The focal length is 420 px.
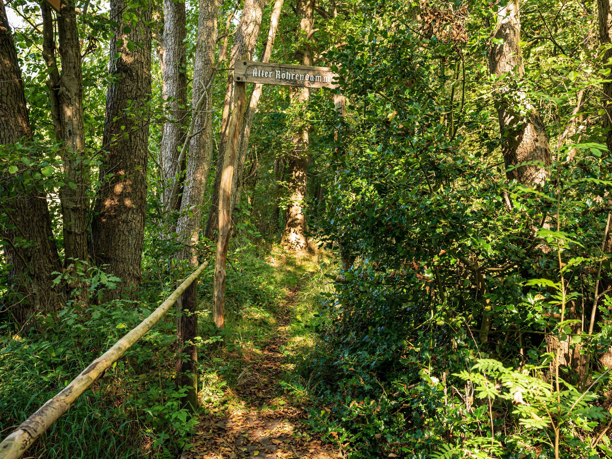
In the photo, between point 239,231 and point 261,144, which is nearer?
point 239,231

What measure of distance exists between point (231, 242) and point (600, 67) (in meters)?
6.17

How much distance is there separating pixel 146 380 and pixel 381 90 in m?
3.78

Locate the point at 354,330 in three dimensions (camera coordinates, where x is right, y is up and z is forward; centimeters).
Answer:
(59, -122, 507)

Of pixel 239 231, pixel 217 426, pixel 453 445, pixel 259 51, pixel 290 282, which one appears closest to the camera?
pixel 453 445

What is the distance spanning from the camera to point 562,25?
706 cm

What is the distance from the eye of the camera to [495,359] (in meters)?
3.81

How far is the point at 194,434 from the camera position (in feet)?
13.7

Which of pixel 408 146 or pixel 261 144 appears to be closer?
pixel 408 146

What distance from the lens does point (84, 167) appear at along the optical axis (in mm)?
4782

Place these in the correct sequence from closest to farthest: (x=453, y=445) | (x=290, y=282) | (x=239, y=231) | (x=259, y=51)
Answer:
(x=453, y=445) → (x=239, y=231) → (x=290, y=282) → (x=259, y=51)

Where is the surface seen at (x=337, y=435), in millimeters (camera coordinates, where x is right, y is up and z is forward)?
(325, -2109, 4298)

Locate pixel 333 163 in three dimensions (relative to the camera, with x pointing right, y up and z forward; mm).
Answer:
(319, 754, 4775)

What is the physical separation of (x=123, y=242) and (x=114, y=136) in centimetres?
134

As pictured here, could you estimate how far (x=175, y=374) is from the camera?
4.27 meters

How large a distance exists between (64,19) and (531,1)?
519 centimetres

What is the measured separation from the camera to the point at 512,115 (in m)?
4.24

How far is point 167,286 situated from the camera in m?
5.76

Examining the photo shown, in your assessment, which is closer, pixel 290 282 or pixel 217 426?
pixel 217 426

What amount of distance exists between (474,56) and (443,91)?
76 cm

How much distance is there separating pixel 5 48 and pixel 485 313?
17.8 ft

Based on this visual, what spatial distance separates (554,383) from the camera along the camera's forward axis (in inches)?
149

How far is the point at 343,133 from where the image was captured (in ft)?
15.6
